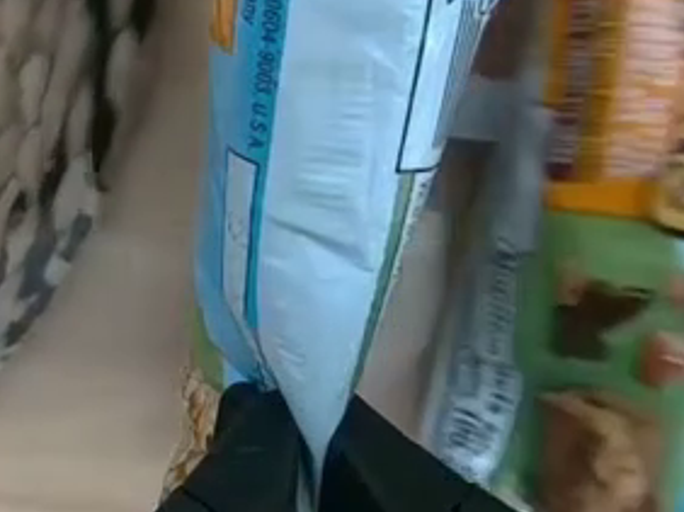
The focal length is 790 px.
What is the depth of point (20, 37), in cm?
11.0
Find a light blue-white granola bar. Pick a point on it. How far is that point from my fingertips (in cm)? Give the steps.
Where the fingertips would meet: at (324, 435), depth ≈ 10.9 cm
Light blue-white granola bar: at (309, 132), depth ≈ 8.7 cm
Forward = object depth - fingertip depth = 8.7 - 10.9 = -2.2 cm
Right of the fingertips ≈ -0.4 cm
Down from the fingertips ≈ -3.7 cm
Straight-line distance = sqrt(forward^2 + right^2 + down^2) = sqrt((-2.2)^2 + (-0.4)^2 + (-3.7)^2) = 4.3 cm
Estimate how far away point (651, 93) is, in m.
0.089
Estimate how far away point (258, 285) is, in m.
0.094
